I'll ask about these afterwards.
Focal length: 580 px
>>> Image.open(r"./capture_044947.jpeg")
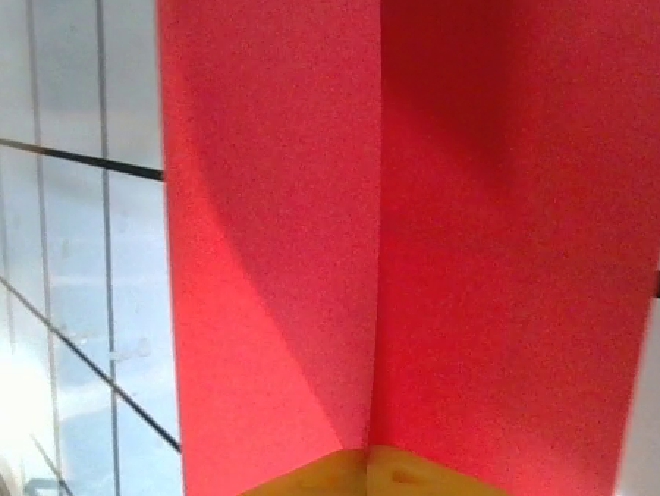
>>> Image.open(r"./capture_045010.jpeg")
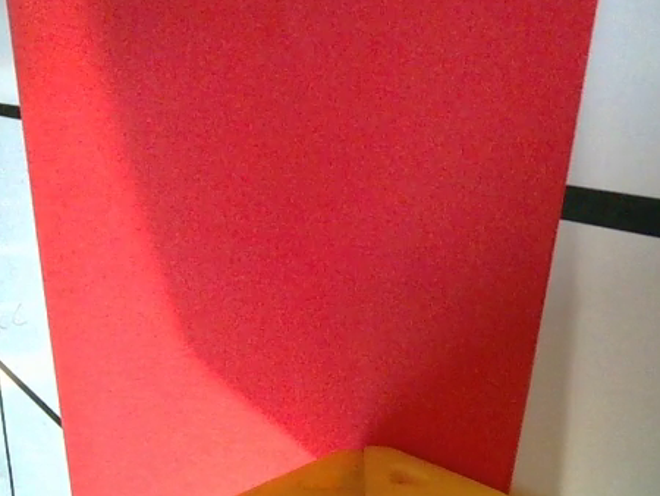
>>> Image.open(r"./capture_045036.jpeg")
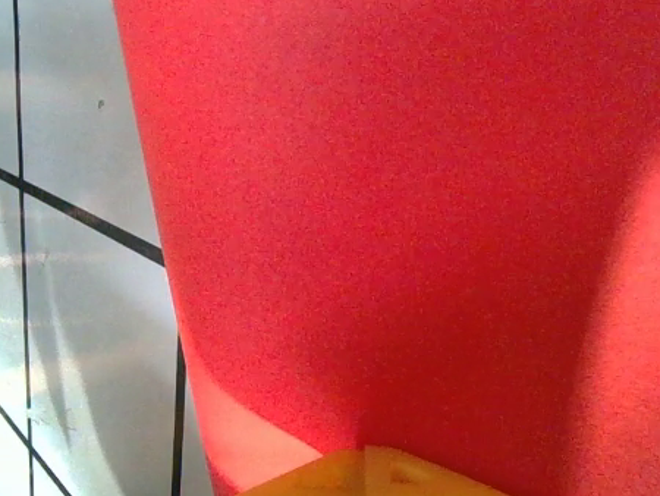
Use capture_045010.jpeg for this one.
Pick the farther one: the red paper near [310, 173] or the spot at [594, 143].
The red paper near [310, 173]

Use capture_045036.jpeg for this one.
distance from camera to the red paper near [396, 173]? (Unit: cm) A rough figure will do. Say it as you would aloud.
Seven centimetres

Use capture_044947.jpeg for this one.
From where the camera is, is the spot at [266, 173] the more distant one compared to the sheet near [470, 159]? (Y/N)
Y

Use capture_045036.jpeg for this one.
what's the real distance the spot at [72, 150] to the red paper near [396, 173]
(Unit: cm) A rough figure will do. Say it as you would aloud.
Twelve centimetres

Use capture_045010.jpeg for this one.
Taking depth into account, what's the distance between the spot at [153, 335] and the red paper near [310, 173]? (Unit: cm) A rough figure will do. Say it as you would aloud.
Seven centimetres

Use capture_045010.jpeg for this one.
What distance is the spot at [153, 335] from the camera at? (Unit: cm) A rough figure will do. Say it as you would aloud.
Fourteen centimetres

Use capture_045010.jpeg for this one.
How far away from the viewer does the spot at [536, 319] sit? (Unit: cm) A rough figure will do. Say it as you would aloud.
Seven centimetres

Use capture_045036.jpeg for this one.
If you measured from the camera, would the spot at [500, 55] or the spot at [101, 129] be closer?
The spot at [500, 55]

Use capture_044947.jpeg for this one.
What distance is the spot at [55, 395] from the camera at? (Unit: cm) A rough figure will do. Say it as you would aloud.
Thirty-five centimetres

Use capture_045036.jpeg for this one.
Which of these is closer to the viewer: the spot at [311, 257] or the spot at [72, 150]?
The spot at [311, 257]

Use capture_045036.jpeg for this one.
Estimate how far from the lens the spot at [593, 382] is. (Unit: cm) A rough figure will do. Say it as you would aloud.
Six centimetres

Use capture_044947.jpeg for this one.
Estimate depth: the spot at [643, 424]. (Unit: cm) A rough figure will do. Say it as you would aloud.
Eight centimetres

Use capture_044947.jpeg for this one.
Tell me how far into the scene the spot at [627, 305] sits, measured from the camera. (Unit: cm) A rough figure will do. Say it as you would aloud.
Nine centimetres

